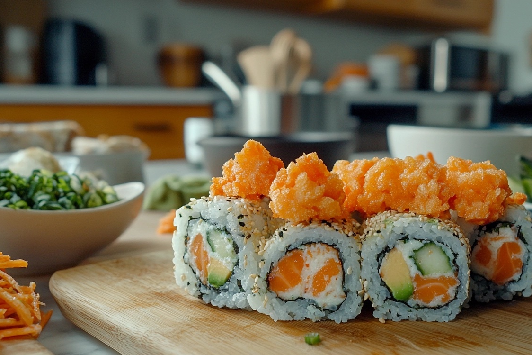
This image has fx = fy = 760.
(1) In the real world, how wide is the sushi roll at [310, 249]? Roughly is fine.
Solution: Roughly 4cm.
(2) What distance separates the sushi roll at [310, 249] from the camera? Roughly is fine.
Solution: Roughly 34cm.
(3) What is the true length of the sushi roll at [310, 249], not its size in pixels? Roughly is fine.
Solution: Roughly 7cm.
